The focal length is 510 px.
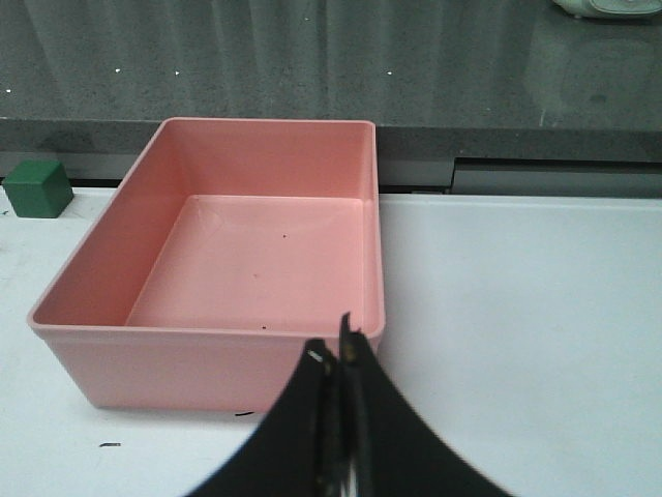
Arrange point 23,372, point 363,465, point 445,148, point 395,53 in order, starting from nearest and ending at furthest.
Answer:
point 363,465
point 23,372
point 445,148
point 395,53

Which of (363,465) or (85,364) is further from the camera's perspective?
(85,364)

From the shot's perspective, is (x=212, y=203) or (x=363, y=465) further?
(x=212, y=203)

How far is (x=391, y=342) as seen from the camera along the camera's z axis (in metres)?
0.454

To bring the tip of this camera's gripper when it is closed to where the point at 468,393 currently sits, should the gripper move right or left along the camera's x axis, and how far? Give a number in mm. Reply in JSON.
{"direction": "right", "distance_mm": 110}

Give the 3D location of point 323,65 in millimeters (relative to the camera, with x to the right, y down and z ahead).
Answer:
(-6, -248, 743)

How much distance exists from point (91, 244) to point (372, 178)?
0.251 metres

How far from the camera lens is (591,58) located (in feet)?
2.508

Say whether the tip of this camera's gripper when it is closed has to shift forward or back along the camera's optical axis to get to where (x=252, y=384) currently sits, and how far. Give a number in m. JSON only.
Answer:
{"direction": "forward", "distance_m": 0.253}

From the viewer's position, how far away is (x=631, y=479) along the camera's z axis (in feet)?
1.170

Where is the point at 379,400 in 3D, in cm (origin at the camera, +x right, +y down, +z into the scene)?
(0.9, 2.7, 8.5)

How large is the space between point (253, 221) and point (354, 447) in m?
0.520

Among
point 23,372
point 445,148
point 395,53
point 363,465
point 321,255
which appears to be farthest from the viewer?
point 395,53

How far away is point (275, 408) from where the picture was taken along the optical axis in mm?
84

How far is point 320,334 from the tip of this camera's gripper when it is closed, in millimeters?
226

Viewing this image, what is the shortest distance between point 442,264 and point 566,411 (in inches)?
7.30

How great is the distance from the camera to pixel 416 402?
406mm

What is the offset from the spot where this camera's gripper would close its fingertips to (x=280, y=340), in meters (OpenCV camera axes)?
(-0.034, 0.036, 0.217)

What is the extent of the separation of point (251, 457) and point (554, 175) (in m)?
0.637

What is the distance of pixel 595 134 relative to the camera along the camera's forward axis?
1.908 feet

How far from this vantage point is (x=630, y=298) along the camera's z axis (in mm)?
496

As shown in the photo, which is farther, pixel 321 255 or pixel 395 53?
pixel 395 53

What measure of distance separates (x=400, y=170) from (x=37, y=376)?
0.440 m

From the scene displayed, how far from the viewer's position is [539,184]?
0.638 meters

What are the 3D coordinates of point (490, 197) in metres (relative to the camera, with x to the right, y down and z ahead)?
(0.203, -0.049, 0.637)

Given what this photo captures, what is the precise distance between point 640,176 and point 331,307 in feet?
1.388

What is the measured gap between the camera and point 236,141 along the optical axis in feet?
1.930
